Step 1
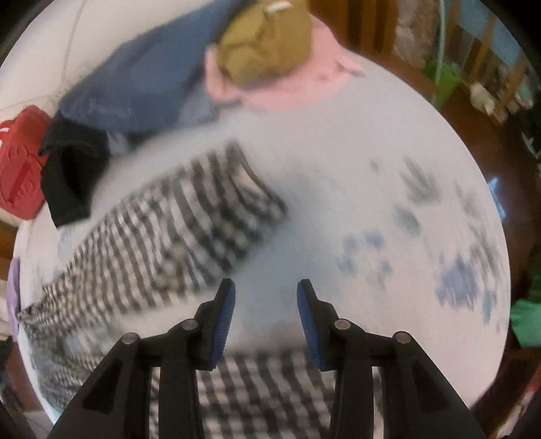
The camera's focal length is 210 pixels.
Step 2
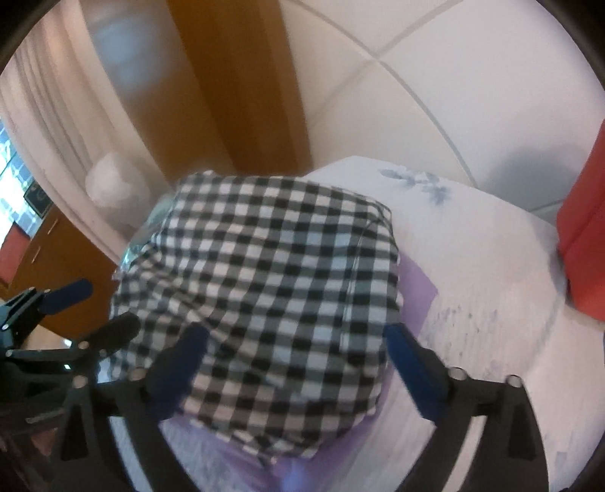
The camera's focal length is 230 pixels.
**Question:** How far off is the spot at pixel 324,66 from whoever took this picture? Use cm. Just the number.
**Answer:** 32.7

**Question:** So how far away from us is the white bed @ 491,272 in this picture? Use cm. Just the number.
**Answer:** 19.8

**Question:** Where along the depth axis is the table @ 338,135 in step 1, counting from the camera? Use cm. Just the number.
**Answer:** 22.1

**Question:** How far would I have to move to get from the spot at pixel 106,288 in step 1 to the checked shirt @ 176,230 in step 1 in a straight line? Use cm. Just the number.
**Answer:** 14.6

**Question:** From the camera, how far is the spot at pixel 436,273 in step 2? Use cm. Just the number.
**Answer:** 21.4

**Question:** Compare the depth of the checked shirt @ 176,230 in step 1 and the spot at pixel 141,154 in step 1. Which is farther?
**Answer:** spot at pixel 141,154 in step 1

